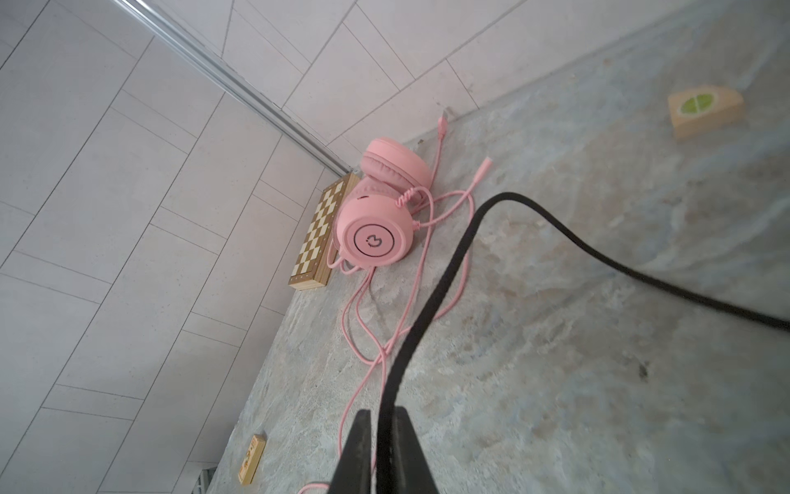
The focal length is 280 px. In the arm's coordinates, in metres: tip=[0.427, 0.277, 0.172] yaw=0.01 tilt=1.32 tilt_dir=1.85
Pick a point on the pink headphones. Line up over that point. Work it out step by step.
Pink headphones: pixel (375, 239)
Going straight down, the gripper lands at: (555, 473)
Offset right in the image ≈ -0.101 m
Offset up in the image ≈ 0.234 m
Image right, in the arm's axes = (cos(yaw), sin(yaw)) = (cos(0.01), sin(0.01)) = (1.000, 0.010)
Image up, in the arm's axes = (-sin(yaw), cos(yaw)) = (-0.010, 1.000)
Move = offset right × image right + offset up × image up = -0.101 × (1.000, 0.010) + 0.234 × (-0.010, 1.000) = (-0.103, 0.233) m
Goal = tip + move = (0.427, 0.277) + (-0.103, 0.233) = (0.324, 0.510) m
Distance to move = √((-0.103)² + 0.233²) = 0.255 m
Already lined up (within 0.02 m)? 0.255 ≥ 0.02, so no
